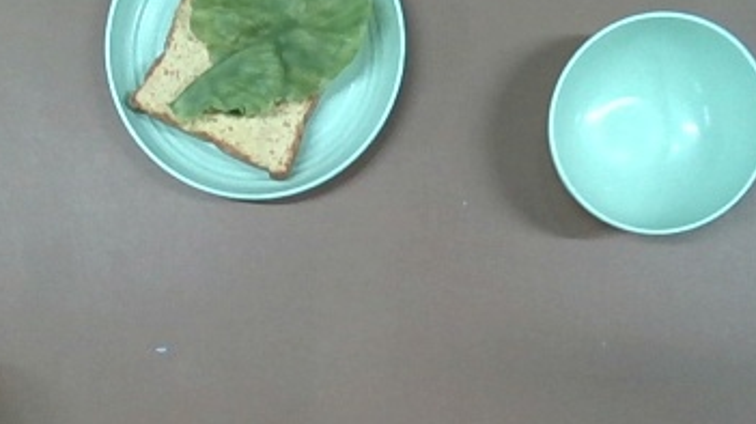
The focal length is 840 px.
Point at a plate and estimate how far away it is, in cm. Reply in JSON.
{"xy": [345, 125], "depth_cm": 56.0}
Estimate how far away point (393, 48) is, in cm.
54.9
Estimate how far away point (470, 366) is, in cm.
57.6
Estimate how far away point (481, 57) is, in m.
0.56
